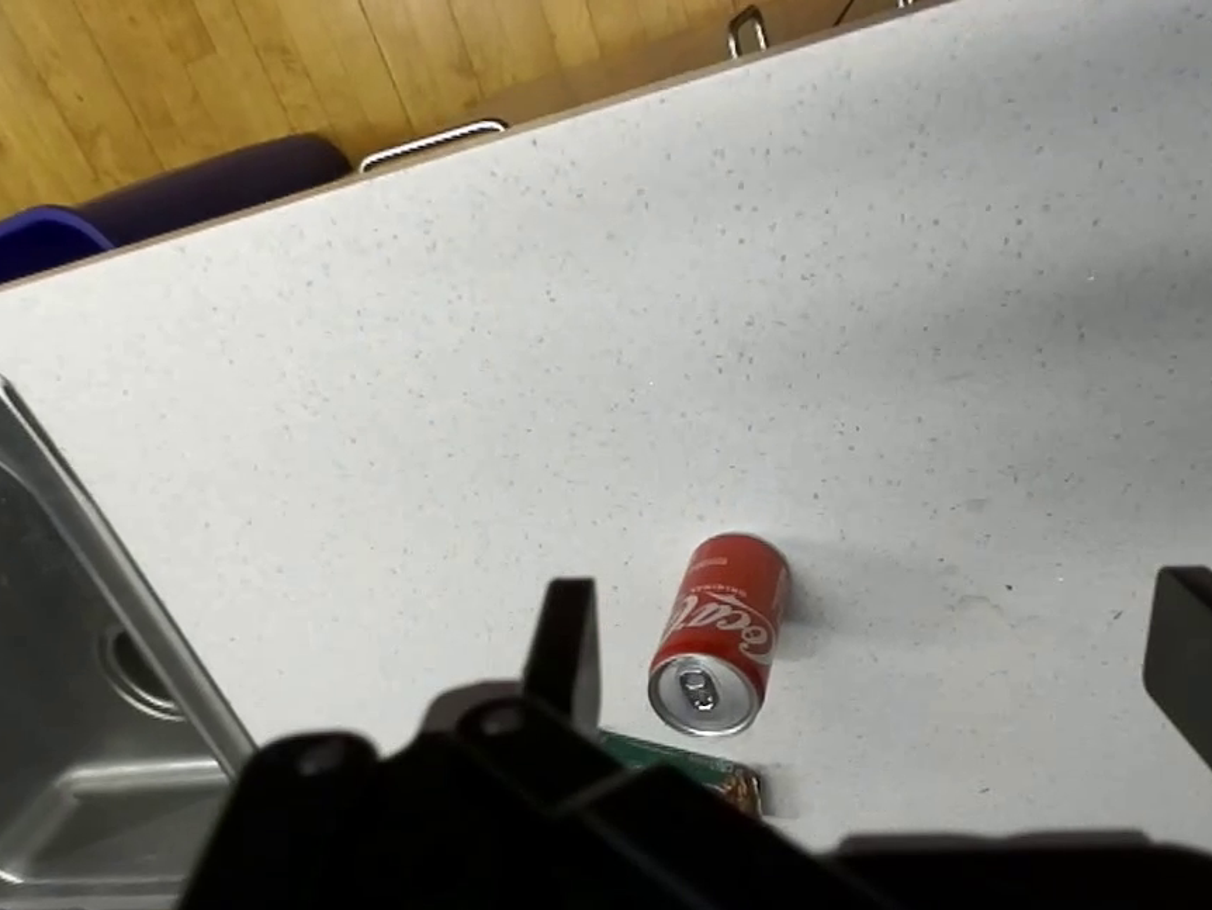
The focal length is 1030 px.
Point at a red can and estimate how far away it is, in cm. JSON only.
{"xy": [710, 663], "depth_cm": 48.1}
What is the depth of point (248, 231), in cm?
52.9
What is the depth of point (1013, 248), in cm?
44.8
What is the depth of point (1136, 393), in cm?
47.0
